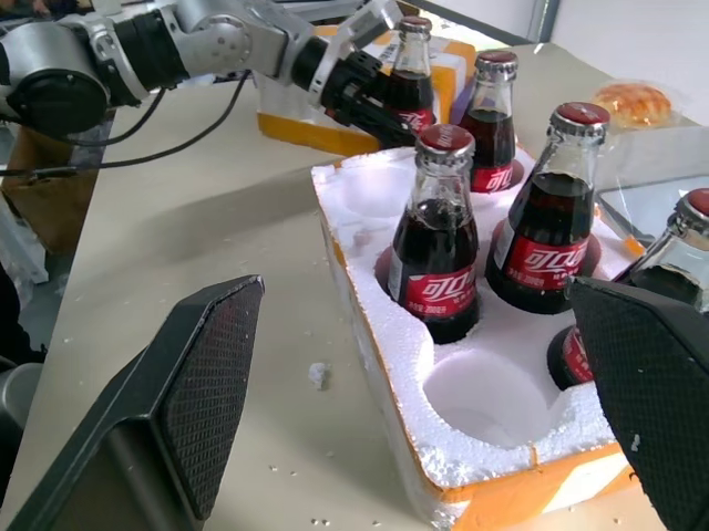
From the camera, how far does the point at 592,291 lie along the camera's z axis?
9.2cm

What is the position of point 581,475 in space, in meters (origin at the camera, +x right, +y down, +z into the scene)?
(0.109, 0.099, 0.204)

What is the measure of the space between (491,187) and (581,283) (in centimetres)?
24.7

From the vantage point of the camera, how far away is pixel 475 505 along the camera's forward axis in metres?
0.200

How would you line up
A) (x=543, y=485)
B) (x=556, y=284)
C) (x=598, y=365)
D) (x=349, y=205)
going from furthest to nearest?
(x=349, y=205) > (x=556, y=284) > (x=543, y=485) > (x=598, y=365)

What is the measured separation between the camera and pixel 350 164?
1.130 feet

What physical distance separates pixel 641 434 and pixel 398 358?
0.519 feet

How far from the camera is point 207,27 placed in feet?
1.094

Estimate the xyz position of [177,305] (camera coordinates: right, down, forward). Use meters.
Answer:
(-0.031, 0.007, 0.078)

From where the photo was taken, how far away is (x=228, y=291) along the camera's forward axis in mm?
87

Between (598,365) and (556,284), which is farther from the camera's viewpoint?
(556,284)

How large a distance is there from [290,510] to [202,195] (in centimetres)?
37.3

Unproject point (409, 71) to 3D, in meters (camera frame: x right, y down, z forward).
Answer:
(0.053, -0.173, 0.387)

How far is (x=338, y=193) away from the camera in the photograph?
1.081ft

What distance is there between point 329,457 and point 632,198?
391 mm

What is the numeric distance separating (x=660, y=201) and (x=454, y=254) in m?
0.323

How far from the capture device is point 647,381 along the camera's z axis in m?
0.072

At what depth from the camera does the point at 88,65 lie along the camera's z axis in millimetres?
321

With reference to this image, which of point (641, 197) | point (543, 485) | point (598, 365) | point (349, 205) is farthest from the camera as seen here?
point (641, 197)

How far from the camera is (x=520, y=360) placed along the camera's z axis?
24.6 centimetres

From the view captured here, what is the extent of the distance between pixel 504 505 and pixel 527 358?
7.7 centimetres

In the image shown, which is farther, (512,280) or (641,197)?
(641,197)
